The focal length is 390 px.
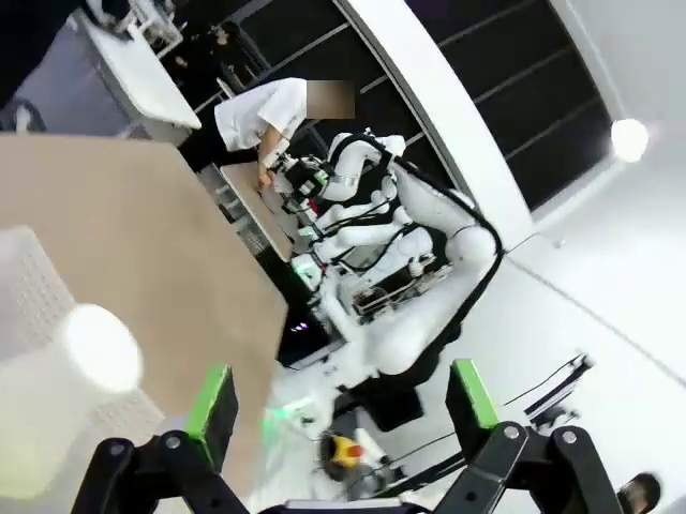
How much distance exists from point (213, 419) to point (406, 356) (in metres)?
0.83

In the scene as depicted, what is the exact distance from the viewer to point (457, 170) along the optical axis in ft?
14.94

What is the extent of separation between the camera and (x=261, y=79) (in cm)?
414.0

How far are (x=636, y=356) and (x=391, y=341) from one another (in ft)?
8.94

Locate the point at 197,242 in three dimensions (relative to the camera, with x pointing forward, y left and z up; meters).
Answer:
(0.800, 0.310, 0.046)

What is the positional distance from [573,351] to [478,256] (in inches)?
107.66

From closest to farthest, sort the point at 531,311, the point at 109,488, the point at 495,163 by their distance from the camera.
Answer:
the point at 109,488, the point at 531,311, the point at 495,163

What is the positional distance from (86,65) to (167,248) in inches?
122.49

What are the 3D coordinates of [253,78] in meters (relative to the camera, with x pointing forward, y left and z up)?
(4.124, 1.032, 2.173)

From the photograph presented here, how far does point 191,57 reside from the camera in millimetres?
3687

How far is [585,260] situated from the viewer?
12.091ft

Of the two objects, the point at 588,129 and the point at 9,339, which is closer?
the point at 9,339

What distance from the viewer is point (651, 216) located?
3408 millimetres

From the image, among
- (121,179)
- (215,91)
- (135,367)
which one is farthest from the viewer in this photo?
(215,91)

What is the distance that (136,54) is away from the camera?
113.1cm

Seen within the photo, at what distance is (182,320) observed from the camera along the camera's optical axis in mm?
577

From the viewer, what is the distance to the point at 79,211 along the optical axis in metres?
0.46

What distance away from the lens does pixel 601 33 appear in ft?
12.21

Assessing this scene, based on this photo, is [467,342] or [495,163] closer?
[467,342]

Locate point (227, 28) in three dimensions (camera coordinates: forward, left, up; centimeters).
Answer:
(369.4, 128.3, 266.1)

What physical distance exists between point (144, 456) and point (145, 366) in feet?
1.28

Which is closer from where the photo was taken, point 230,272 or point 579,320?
point 230,272

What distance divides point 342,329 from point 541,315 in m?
2.43
